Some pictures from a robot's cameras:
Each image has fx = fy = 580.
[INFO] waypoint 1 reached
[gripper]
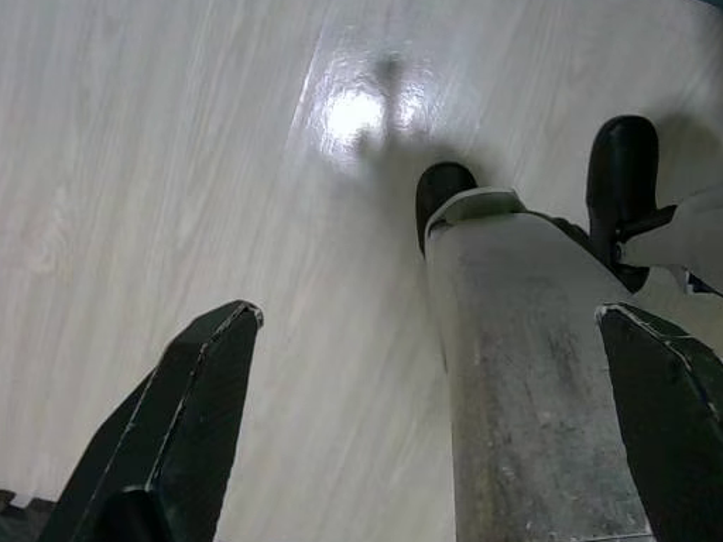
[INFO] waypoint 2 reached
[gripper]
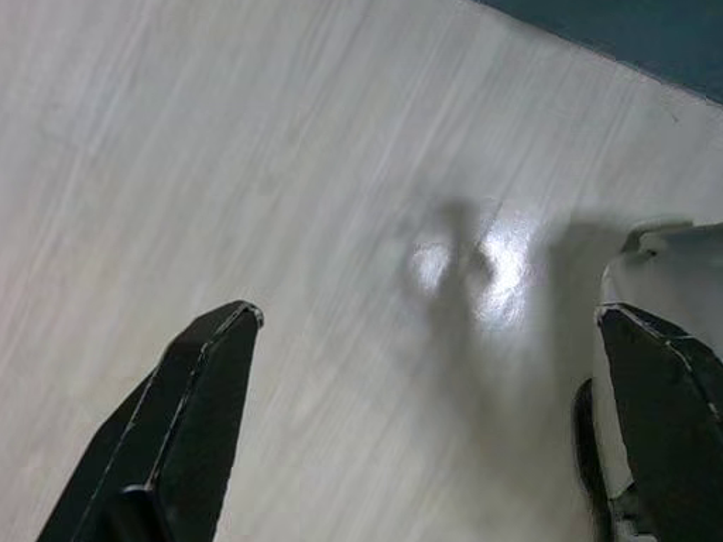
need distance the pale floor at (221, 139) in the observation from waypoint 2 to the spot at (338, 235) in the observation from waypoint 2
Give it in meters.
0.152
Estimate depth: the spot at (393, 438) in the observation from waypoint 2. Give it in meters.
0.520
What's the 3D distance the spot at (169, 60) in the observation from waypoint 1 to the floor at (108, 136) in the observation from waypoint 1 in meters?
0.104
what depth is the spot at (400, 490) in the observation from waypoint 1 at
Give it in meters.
0.704
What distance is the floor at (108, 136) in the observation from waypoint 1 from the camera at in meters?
0.611
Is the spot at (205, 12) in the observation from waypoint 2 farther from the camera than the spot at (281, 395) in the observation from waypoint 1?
no
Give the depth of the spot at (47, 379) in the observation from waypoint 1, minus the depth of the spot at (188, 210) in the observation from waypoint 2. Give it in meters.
0.115
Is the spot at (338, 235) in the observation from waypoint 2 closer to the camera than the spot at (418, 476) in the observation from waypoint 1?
yes
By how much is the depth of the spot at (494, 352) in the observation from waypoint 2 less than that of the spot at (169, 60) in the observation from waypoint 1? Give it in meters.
0.080
